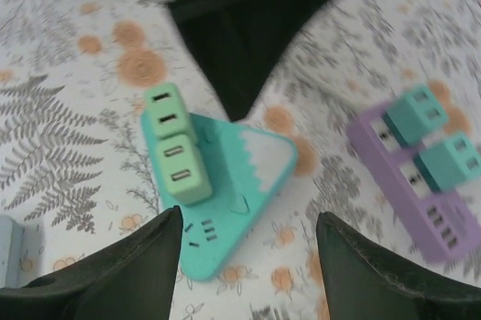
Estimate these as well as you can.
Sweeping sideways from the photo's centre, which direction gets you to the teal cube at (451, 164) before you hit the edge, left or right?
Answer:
right
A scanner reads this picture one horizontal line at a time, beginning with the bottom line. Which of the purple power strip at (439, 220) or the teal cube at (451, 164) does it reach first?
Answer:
the purple power strip
